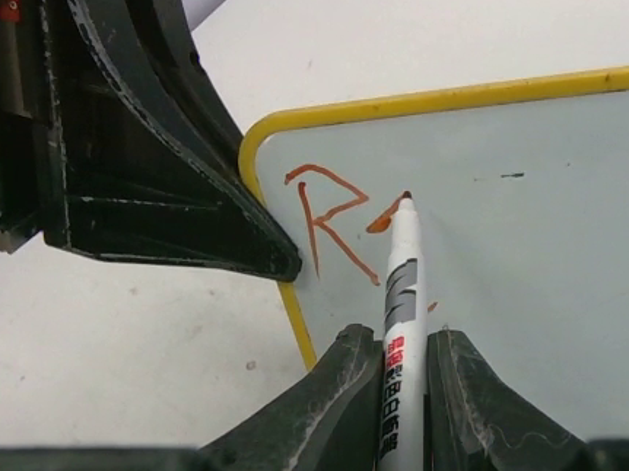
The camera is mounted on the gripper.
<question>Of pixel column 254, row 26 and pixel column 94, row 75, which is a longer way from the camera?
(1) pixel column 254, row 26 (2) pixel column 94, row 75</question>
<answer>(1) pixel column 254, row 26</answer>
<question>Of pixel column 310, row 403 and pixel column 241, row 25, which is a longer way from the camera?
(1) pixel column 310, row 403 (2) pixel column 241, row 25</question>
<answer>(2) pixel column 241, row 25</answer>
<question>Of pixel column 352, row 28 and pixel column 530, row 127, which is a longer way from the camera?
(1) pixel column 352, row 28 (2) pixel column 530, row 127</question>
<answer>(1) pixel column 352, row 28</answer>
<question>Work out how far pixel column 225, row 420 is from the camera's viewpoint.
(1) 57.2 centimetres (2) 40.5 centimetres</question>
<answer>(2) 40.5 centimetres</answer>
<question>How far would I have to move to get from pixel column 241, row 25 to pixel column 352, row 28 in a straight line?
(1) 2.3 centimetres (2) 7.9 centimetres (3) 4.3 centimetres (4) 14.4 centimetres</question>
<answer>(4) 14.4 centimetres</answer>
